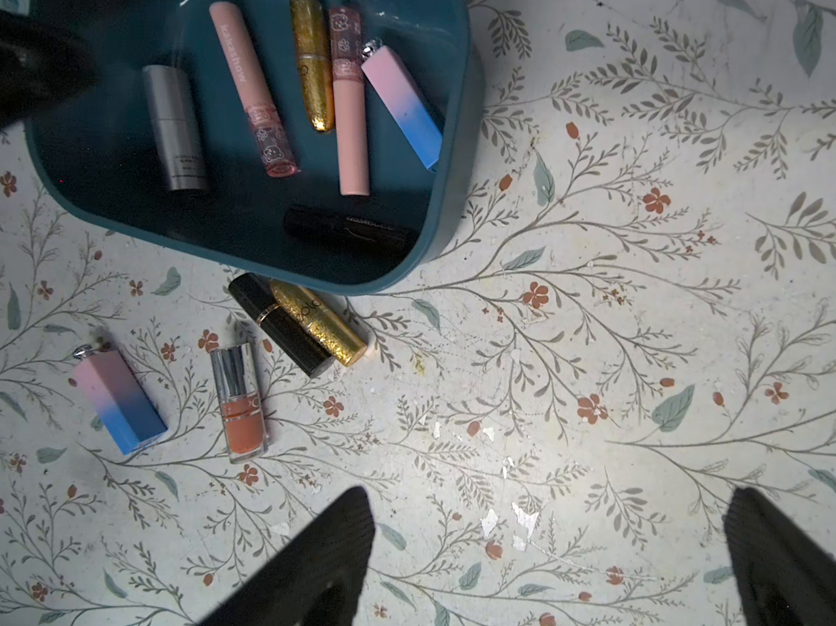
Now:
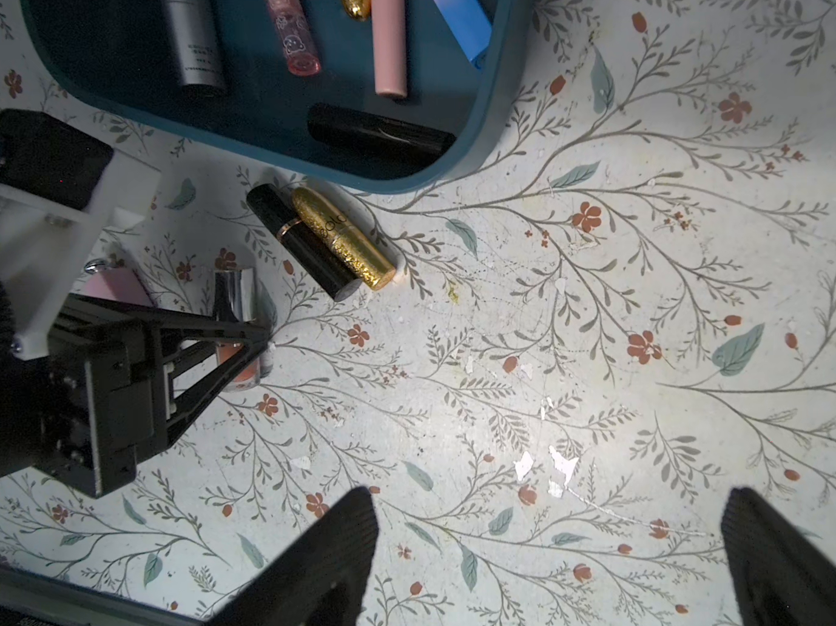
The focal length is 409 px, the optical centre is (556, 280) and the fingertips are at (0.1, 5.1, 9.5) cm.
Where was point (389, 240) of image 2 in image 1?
[360, 319]
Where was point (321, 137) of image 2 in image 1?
[296, 235]
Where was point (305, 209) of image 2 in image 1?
[282, 296]
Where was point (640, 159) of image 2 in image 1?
[579, 244]
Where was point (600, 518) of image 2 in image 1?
[561, 568]
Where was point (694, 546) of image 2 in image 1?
[647, 590]
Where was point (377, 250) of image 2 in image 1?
[349, 329]
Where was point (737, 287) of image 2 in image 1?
[669, 353]
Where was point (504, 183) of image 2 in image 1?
[462, 267]
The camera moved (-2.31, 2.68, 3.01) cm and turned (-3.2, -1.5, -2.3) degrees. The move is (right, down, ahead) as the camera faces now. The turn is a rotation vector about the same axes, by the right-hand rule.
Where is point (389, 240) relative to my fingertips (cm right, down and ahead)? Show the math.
Match in image 1: (360, 319)
Lens distortion: small, but non-square pixels can throw off triangulation
Depth ≈ 25.2 cm
Right of the camera ≈ -10.3 cm
Down from the camera ≈ -2.3 cm
From the fingertips = (right, down, depth) − fingertips = (-10.3, -2.3, 25.2) − (0.1, 5.1, 9.5) = (-10.4, -7.4, 15.7) cm
Is that point where the fingertips would close? no
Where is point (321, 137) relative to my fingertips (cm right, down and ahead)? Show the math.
Match in image 1: (296, 235)
Lens distortion: small, but non-square pixels can throw off triangulation
Depth ≈ 22.8 cm
Right of the camera ≈ -13.0 cm
Down from the camera ≈ -7.4 cm
From the fingertips = (right, down, depth) − fingertips = (-13.0, -7.4, 22.8) − (0.1, 5.1, 9.5) = (-13.1, -12.5, 13.3) cm
Is that point where the fingertips would close? no
